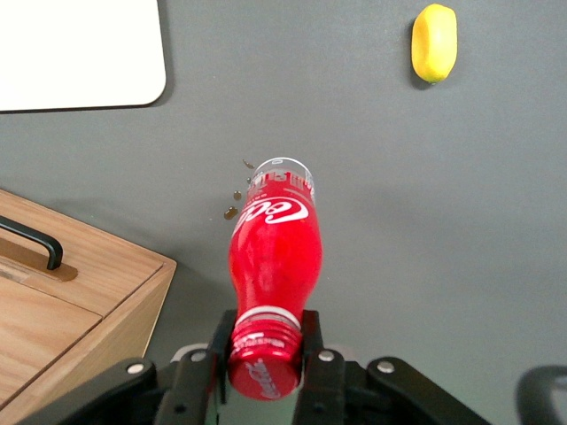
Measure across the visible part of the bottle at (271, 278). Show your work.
Actual size: about 4.0 cm
Opposite edges: (232, 278), (317, 278)
Apparent size = 317 - 232 = 85 px
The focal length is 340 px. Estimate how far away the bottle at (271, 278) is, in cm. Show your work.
Distance from the camera = focal length * actual size / apparent size = 340 * 4.0 / 85 = 16.0 cm
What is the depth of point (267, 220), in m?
0.164
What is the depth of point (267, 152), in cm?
46.2
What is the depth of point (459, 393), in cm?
54.7
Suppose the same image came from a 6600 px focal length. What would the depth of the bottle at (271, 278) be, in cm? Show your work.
Distance from the camera = focal length * actual size / apparent size = 6600 * 4.0 / 85 = 310.6 cm
